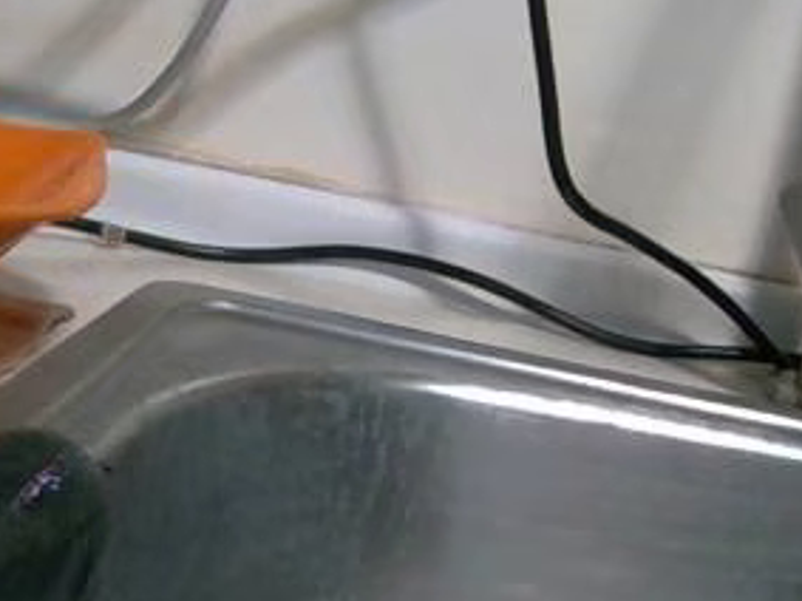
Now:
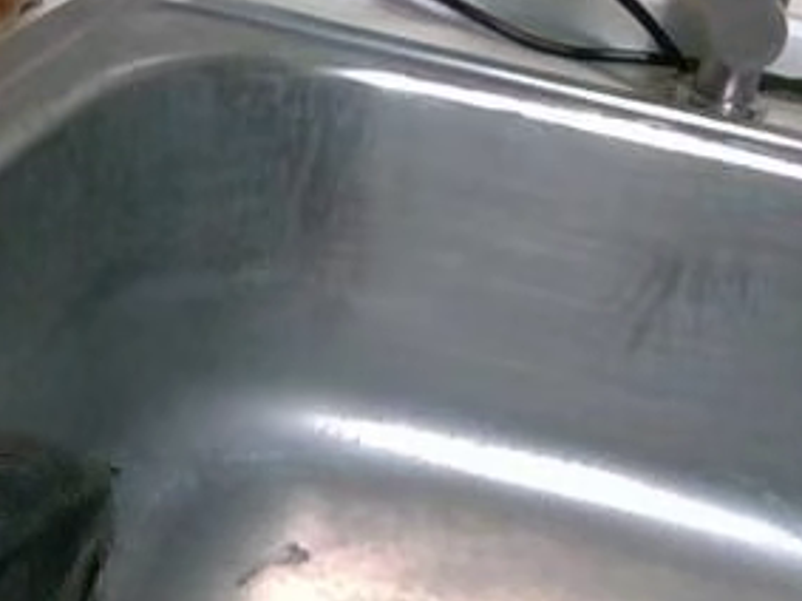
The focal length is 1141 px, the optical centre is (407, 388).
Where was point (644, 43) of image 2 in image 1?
[734, 338]
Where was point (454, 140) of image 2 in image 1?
[540, 456]
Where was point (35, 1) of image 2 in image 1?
[66, 316]
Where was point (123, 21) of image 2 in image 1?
[165, 336]
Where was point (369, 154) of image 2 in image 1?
[442, 474]
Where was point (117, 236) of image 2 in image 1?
[153, 591]
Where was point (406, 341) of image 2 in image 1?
out of view
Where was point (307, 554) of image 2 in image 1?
out of view
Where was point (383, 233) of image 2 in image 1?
[458, 563]
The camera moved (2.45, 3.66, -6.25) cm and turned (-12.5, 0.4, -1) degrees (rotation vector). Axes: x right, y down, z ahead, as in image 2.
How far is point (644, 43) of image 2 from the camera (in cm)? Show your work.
Match in image 1: (734, 338)
Lens distortion: small
With the camera's turn undone = (734, 338) rotated by (12.5, -0.4, 1) degrees = (739, 88)
Parallax in x = 739 - 644 = 95 px
Pixels from centre = 739 - 407 = 332 px
Depth = (focal length × move right - pixels from centre × move ahead) / parallax = (1141 × 2.45 - 332 × (-6.25)) / 95 = (2795.45 - (-2075)) / 95 = 4870.45 / 95 = 51.3 cm
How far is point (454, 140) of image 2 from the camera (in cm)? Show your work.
Match in image 1: (540, 456)
Lens distortion: small
With the camera's turn undone = (540, 456) rotated by (12.5, -0.4, 1) degrees = (534, 208)
Parallax in x = 534 - 454 = 80 px
Pixels from centre = 534 - 407 = 127 px
Depth = (focal length × move right - pixels from centre × move ahead) / parallax = (1141 × 2.45 - 127 × (-6.25)) / 80 = (2795.45 - (-793.75)) / 80 = 3589.2 / 80 = 44.9 cm
